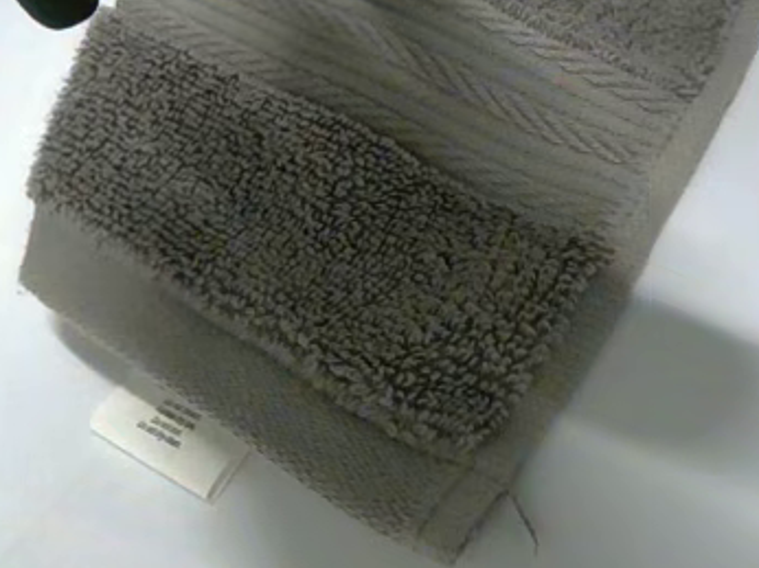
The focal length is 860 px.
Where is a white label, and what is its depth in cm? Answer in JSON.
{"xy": [172, 439], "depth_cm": 18.3}
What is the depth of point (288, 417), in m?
0.173
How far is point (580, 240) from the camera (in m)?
0.181
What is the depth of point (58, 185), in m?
0.201
